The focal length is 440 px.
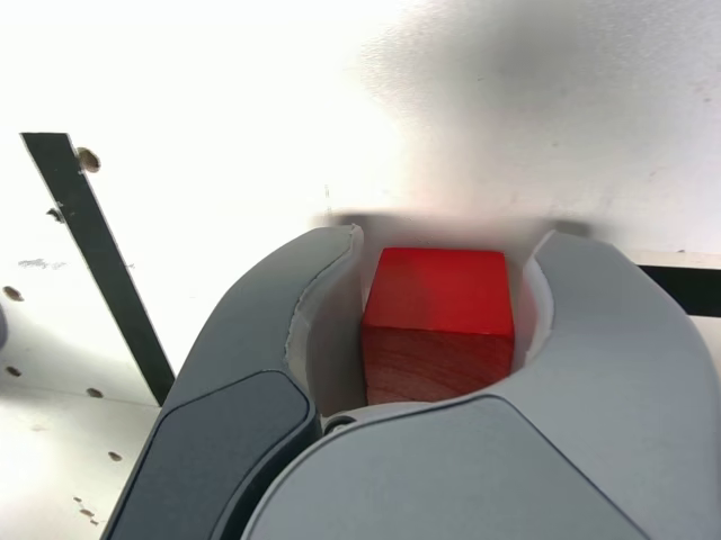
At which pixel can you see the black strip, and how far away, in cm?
(96, 259), 18.4 cm

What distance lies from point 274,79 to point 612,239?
0.365ft

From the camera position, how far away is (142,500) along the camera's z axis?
0.198 feet

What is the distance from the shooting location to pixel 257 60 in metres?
0.124

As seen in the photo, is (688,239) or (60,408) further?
(60,408)

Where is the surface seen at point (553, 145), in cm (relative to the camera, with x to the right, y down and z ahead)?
(5.4, -3.5, 12.1)

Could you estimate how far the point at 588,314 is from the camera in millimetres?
77

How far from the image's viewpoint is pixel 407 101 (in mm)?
122

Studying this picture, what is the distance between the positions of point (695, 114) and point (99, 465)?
0.366 metres

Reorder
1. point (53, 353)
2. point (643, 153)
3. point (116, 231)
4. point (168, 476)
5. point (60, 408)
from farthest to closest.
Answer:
1. point (60, 408)
2. point (53, 353)
3. point (116, 231)
4. point (643, 153)
5. point (168, 476)

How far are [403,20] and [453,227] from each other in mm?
61

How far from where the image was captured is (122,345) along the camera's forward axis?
0.214 m

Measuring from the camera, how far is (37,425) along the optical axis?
0.283 m

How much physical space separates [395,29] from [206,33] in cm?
5.3

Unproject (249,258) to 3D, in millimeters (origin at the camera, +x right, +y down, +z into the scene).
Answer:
(-41, -5, 166)

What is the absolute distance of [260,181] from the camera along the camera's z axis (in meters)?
0.146

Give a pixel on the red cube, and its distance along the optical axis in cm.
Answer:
(439,304), 12.1 cm

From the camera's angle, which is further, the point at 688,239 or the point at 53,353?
the point at 53,353

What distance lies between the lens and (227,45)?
0.405ft
